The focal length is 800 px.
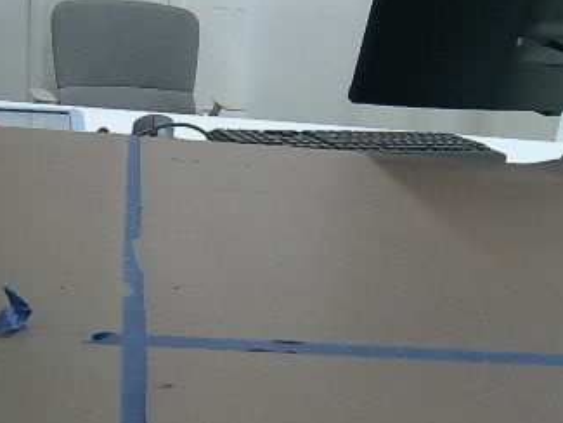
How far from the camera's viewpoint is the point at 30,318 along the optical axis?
0.333 meters

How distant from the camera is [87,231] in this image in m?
0.450

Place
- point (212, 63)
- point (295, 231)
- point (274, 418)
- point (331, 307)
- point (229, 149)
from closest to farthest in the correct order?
point (274, 418), point (331, 307), point (295, 231), point (229, 149), point (212, 63)

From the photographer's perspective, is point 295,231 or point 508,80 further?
point 508,80

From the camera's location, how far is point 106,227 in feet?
1.512

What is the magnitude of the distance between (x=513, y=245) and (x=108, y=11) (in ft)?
6.451

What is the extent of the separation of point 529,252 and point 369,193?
13.5 centimetres

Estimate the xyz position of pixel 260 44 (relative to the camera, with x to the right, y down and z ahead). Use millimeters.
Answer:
(-70, -535, 2620)

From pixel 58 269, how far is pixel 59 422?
141mm

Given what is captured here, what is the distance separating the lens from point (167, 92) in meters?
2.389

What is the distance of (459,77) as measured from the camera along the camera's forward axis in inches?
33.01

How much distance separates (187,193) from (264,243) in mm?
102

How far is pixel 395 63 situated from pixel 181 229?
393 millimetres

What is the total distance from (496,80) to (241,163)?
0.340 metres

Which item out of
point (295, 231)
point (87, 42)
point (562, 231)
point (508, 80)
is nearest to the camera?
point (295, 231)

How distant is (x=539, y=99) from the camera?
90.3 centimetres

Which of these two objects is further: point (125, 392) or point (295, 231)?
point (295, 231)

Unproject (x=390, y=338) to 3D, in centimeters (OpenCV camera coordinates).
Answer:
(4.9, 5.7, 36.5)

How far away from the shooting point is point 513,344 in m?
0.378

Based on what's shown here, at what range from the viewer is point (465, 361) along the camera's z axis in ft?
1.162

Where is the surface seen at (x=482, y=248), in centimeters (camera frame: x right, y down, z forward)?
(12.3, 2.4, 51.3)

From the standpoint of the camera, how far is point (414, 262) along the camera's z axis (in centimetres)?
47.1
